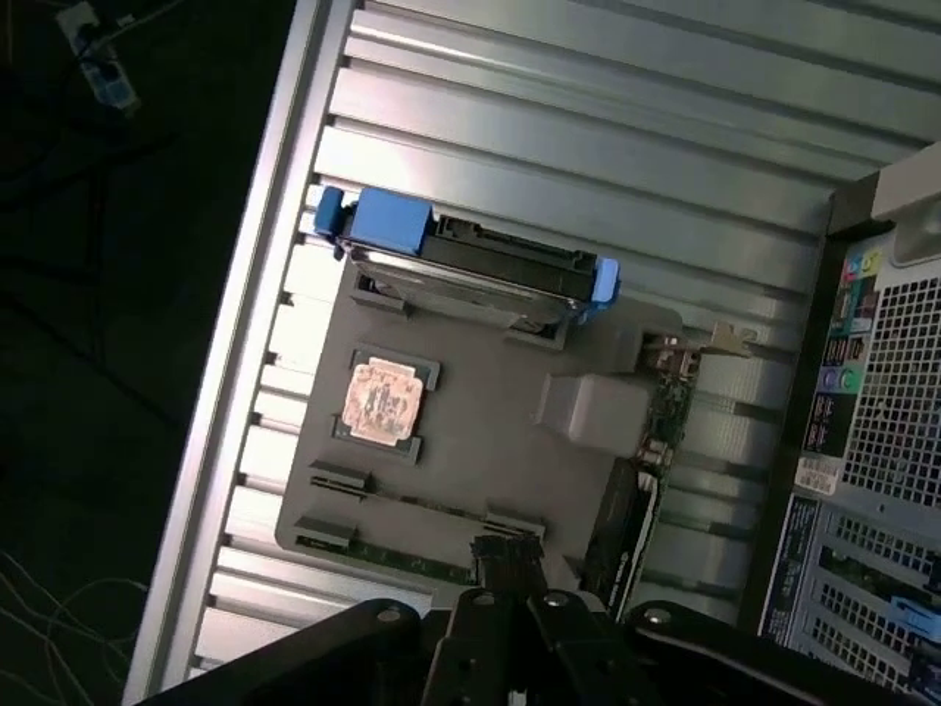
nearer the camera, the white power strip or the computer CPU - The computer CPU
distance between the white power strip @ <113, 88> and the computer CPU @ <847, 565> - 145.9 cm
